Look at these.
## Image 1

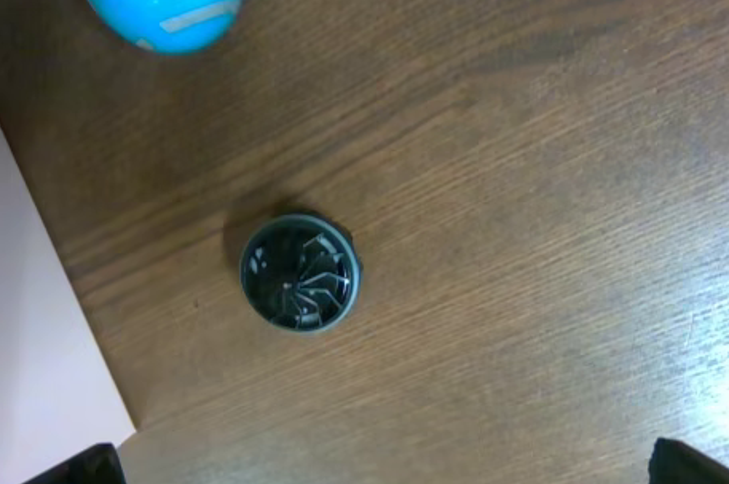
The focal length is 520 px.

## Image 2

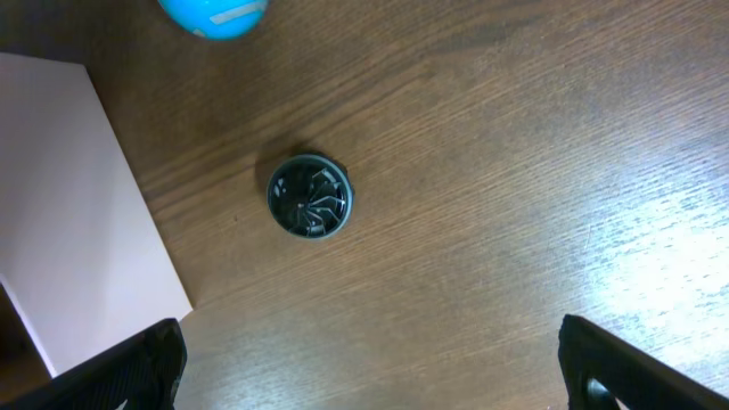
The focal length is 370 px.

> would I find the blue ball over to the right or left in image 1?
Left.
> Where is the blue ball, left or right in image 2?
Left.
